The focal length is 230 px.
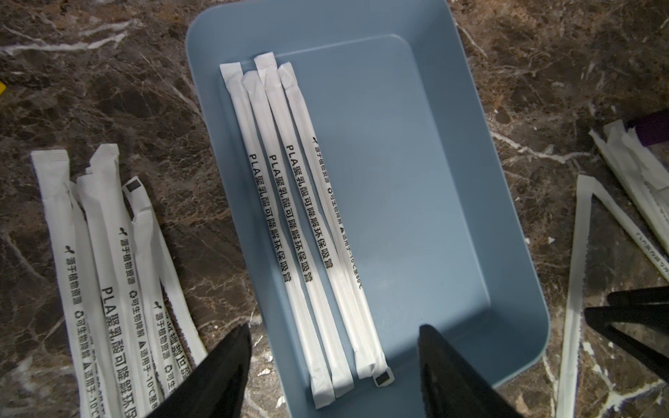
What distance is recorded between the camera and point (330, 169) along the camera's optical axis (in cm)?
18.6

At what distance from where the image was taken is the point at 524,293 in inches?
7.02

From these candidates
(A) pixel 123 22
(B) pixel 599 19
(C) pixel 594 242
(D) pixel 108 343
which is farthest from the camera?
(B) pixel 599 19

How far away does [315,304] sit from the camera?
0.169 metres

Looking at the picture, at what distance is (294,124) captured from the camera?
17.9 centimetres

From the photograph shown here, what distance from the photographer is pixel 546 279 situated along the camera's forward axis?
0.219 meters

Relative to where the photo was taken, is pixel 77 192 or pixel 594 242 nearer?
pixel 77 192

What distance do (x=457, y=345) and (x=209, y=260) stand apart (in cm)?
20.1

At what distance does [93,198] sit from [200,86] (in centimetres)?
9.5

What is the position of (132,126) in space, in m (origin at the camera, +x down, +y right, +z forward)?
(-0.051, -0.139, 0.166)

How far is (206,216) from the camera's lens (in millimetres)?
170

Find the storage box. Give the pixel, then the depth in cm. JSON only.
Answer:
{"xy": [415, 180], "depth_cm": 19.9}

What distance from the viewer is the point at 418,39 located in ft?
0.668

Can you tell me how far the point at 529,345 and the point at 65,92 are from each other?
0.366 m

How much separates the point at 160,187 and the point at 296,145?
0.327ft

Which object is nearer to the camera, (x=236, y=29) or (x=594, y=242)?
(x=236, y=29)

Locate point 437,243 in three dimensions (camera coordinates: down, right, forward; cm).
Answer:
(3.2, 9.2, 19.8)

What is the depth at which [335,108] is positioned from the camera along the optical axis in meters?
0.191
